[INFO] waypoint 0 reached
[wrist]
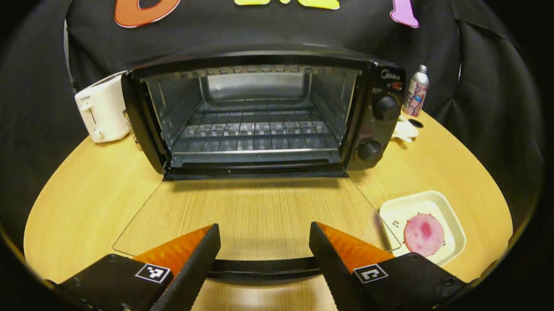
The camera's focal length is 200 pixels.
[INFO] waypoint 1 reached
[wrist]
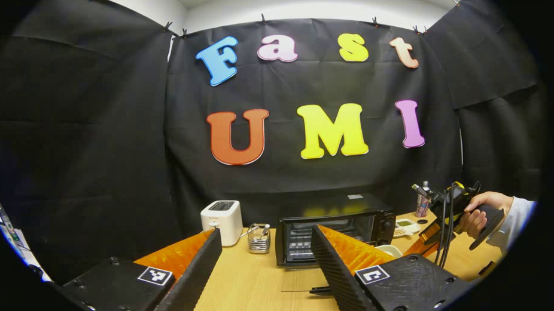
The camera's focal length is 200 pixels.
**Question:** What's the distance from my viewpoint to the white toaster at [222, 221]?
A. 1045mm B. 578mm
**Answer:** B.

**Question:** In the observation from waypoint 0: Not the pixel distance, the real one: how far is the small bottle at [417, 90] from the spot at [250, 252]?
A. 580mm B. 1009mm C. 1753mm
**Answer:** A.

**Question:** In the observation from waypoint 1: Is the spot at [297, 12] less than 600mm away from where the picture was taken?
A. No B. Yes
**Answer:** A.

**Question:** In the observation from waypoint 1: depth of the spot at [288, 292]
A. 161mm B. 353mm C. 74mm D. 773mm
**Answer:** B.

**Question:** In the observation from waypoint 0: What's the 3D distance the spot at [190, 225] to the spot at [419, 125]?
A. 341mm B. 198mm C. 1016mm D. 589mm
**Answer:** D.

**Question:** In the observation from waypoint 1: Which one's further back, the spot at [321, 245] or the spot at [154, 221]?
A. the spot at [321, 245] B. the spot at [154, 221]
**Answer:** B.

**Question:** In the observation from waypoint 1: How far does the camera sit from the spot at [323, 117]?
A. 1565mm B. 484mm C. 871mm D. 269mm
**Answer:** C.

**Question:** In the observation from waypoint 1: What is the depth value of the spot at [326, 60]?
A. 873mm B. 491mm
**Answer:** A.

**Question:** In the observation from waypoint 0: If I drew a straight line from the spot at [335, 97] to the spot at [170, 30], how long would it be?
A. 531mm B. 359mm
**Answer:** A.

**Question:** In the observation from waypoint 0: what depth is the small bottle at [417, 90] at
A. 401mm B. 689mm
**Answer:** A.

